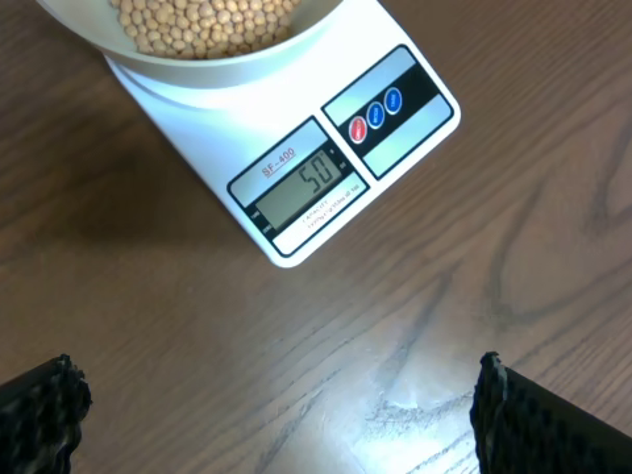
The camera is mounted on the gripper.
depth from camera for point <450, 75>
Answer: About 292 mm.
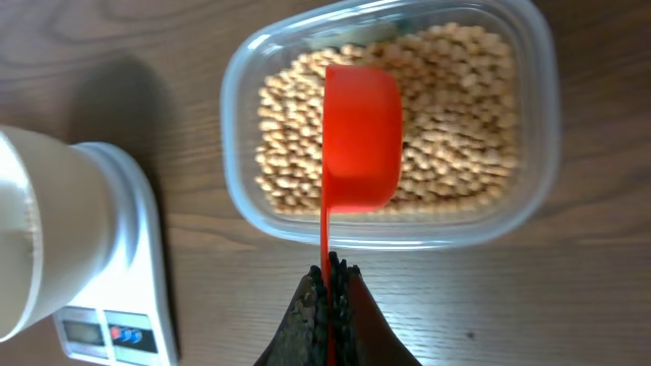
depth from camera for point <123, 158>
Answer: About 301 mm.
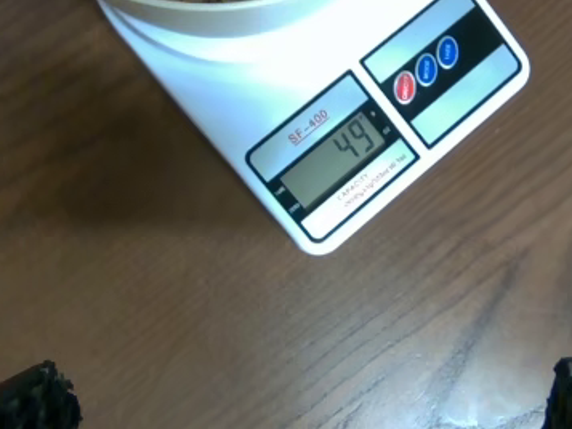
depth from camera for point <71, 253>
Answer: About 262 mm.
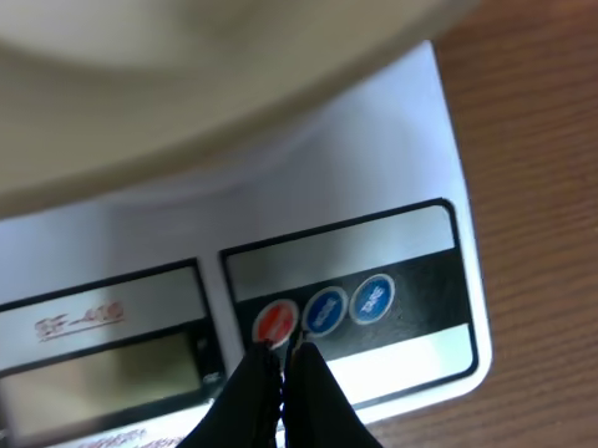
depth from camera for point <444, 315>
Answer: About 121 mm.
